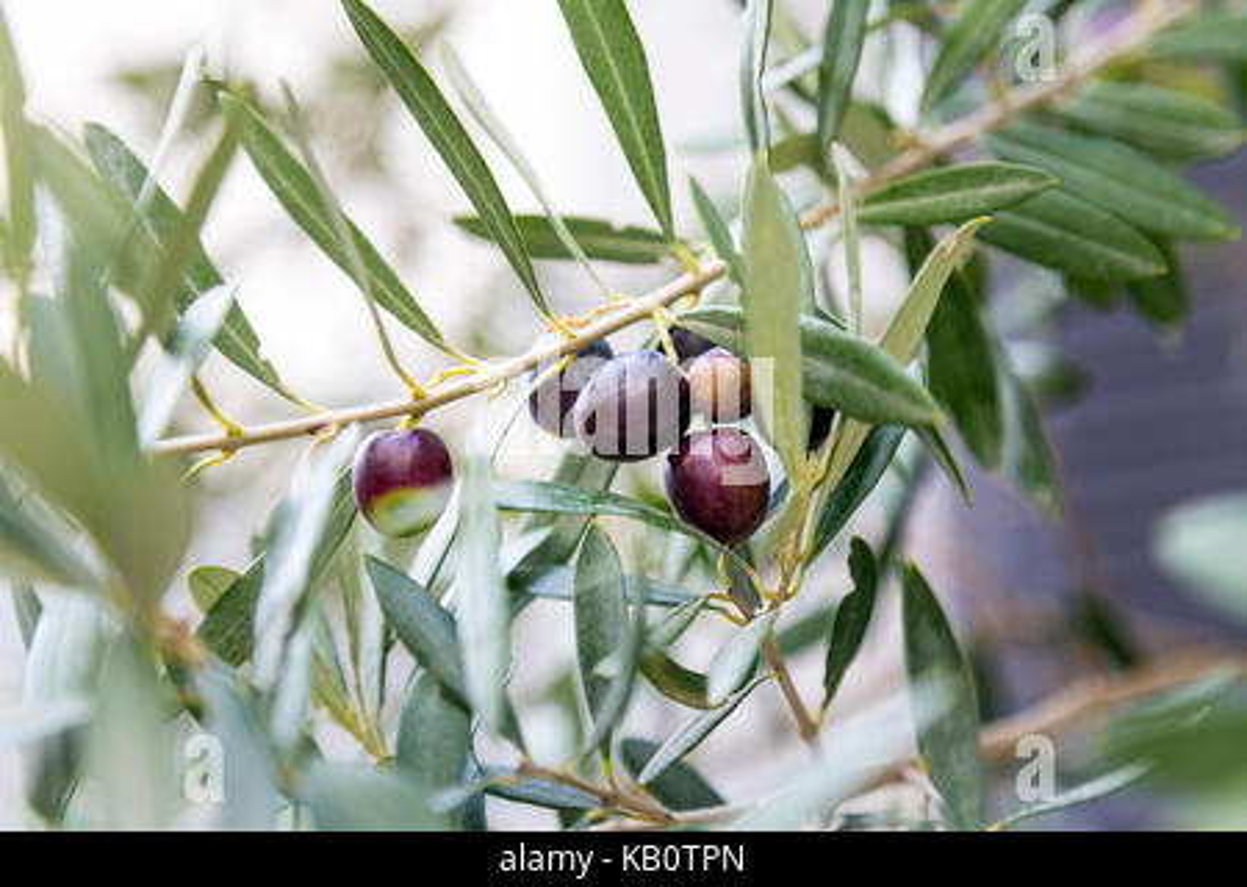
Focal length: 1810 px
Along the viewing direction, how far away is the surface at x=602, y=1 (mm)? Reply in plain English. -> The surface at x=602, y=1 sits about 312 millimeters away.
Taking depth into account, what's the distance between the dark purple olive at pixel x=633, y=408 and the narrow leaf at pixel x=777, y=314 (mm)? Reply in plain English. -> It comes to 37 millimeters.
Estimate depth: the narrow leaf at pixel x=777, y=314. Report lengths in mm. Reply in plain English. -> Around 267 millimeters.
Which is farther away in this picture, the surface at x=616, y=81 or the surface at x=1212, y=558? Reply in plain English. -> Farther: the surface at x=616, y=81
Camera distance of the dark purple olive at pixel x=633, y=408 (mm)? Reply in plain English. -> Estimated at 295 millimeters.
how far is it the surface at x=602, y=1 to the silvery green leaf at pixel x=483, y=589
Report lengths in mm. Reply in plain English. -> About 111 millimeters apart.
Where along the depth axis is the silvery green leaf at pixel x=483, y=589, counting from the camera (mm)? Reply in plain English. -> About 261 millimeters from the camera.
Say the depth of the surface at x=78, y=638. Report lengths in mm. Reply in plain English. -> Close to 271 millimeters.
